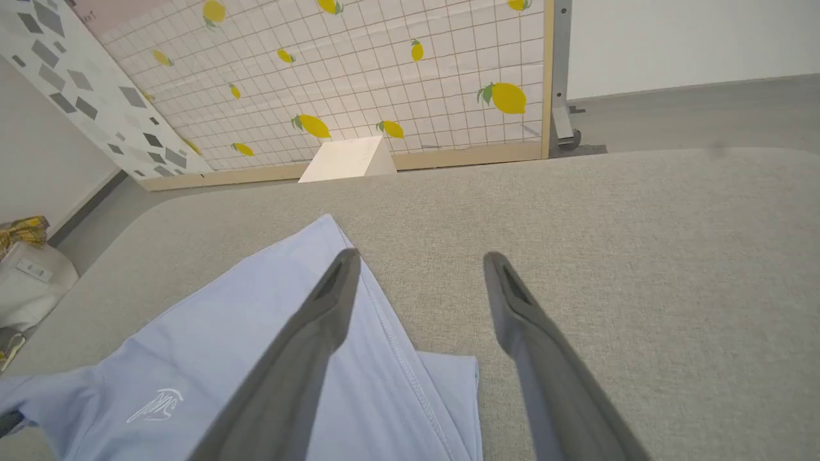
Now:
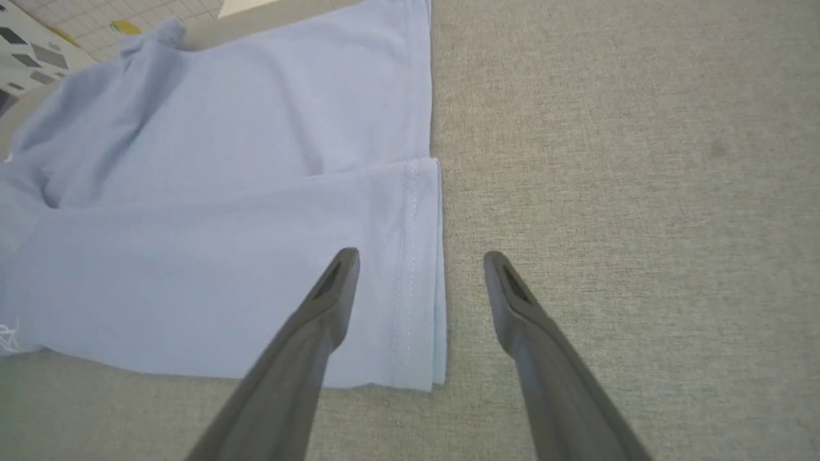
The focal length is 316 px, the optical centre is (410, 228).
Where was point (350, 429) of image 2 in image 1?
out of view
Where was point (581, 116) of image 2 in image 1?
[606, 325]
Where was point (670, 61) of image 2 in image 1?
[675, 290]
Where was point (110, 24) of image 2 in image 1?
[231, 145]
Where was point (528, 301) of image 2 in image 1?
on the gripper
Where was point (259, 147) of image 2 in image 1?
[362, 300]
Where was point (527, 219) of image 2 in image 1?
hidden
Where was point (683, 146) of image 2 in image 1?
[685, 362]
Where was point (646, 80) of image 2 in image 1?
[656, 303]
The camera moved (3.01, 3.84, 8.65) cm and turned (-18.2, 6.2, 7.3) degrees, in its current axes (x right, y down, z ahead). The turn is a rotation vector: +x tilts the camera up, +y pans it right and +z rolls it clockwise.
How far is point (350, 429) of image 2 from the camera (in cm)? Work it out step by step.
In image 1: out of view, so can't triangulate
Estimated depth: about 15.2 cm
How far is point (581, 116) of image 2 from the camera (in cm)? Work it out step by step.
In image 1: (606, 325)
Lens distortion: small
Corrected for the turn = (606, 325) rotated by (18.2, -6.2, -7.3) degrees = (560, 198)
Parallax in y = 198 - 116 = 82 px
Pixels from centre = 198 - 228 = -30 px
Depth = (focal length * move down - pixels from centre * move ahead) / parallax = (316 * 3.84 - (-30) * 8.65) / 82 = (1213.44 - (-259.5)) / 82 = 1472.94 / 82 = 18.0 cm
